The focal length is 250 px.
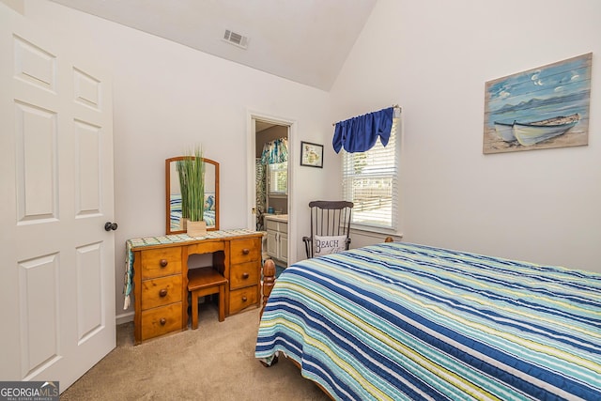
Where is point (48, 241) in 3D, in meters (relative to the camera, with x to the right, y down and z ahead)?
(-1.41, 0.23, 1.43)

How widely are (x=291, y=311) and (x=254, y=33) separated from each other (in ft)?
8.91

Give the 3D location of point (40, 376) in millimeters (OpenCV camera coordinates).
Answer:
(-1407, 952, 1378)

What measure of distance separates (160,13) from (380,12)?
232cm

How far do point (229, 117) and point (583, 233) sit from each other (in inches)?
124

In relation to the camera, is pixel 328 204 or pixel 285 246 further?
pixel 285 246

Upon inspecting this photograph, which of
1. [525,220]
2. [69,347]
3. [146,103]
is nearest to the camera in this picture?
[69,347]

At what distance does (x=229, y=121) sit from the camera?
9.22 ft

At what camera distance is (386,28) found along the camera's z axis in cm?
288

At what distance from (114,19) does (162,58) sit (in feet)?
1.38

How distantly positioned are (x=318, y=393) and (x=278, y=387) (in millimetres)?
245

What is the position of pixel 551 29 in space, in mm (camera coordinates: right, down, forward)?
(1826, -1242, 1848)

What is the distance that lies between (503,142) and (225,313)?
2.84 metres

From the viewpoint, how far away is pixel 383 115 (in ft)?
9.17

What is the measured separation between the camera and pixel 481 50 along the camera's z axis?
2182mm

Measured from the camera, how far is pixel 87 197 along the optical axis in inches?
66.6

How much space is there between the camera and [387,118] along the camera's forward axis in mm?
2768

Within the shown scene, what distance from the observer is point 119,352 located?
187 centimetres

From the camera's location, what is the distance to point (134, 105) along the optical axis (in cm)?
227

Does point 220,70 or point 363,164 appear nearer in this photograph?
point 220,70

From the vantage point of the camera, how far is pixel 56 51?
4.80ft

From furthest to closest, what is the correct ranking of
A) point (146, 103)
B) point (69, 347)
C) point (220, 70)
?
point (220, 70), point (146, 103), point (69, 347)

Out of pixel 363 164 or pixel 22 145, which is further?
pixel 363 164
